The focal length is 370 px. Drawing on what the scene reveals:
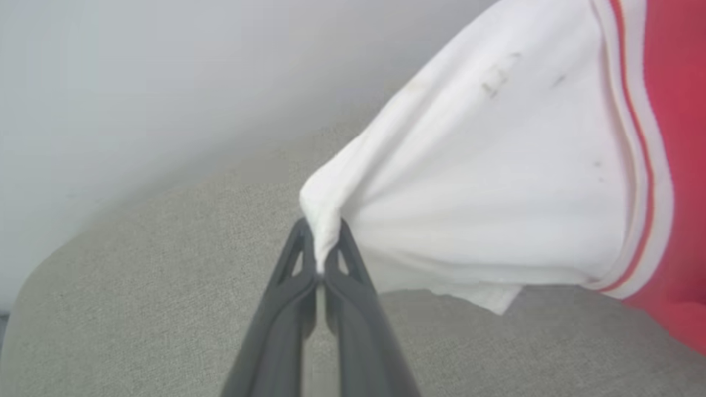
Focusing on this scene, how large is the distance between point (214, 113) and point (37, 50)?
197mm

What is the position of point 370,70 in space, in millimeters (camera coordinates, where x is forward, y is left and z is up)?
(522, -26, 184)

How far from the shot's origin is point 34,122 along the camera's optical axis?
0.41 meters

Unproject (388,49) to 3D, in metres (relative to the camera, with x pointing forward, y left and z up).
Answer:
(0.506, -0.049, 0.207)

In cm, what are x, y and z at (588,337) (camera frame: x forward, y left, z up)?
(24.0, -15.4, -9.1)

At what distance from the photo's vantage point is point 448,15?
501mm

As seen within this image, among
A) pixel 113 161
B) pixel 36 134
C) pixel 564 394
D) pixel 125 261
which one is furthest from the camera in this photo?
pixel 113 161

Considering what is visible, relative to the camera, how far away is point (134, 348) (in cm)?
28.6

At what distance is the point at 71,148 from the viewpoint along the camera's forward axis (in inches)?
17.60

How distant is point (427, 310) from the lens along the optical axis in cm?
26.3

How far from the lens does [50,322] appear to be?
31.9 cm

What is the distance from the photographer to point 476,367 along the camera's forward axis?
0.24 m

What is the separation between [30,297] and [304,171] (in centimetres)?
31.1

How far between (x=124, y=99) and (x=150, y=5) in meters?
0.12

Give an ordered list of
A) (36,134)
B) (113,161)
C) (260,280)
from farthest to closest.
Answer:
(113,161) > (36,134) > (260,280)

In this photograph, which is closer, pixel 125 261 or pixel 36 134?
pixel 125 261

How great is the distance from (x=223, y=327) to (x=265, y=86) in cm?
32.3

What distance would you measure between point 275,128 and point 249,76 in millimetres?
92

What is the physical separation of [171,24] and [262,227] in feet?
0.82

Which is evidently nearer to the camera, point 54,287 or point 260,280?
point 260,280

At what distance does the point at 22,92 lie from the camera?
377 millimetres

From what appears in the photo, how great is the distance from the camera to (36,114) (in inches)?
15.75
